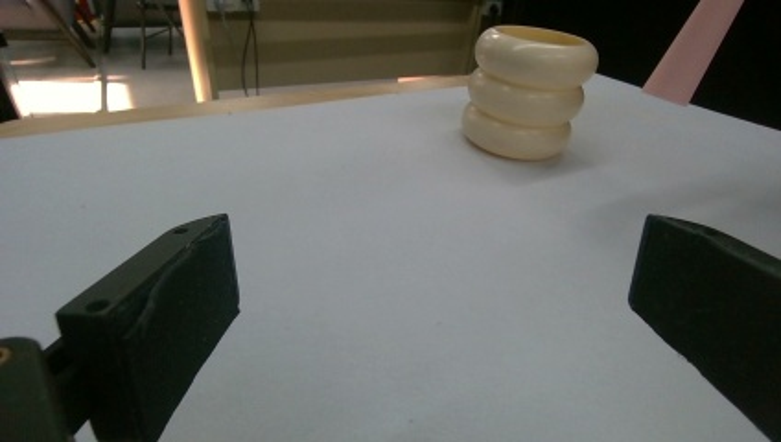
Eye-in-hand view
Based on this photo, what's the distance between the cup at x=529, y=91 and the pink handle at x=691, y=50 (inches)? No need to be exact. 4 in.
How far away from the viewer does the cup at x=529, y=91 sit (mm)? 327 mm.
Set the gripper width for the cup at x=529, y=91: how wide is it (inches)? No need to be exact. 4 in.
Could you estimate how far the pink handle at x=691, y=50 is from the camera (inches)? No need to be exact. 10 in.
